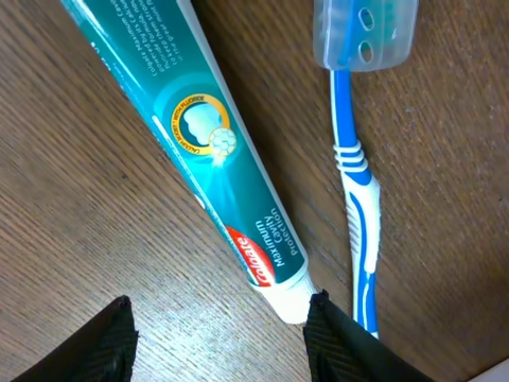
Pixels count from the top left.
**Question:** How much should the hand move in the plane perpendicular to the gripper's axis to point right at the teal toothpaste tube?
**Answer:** left 0.7 inches / up 2.8 inches

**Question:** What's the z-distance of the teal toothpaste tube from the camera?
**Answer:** about 3.2 inches

